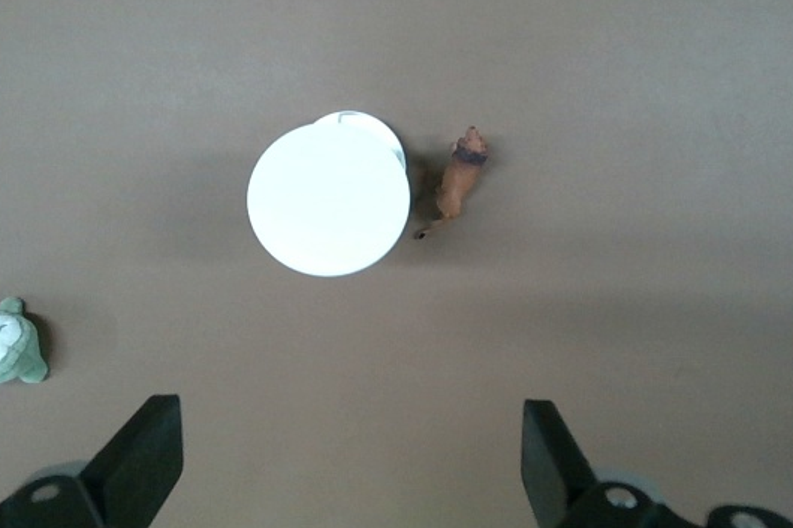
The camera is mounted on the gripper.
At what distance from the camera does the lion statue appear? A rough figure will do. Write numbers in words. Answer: Fifty-eight centimetres.
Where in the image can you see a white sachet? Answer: White sachet not visible.
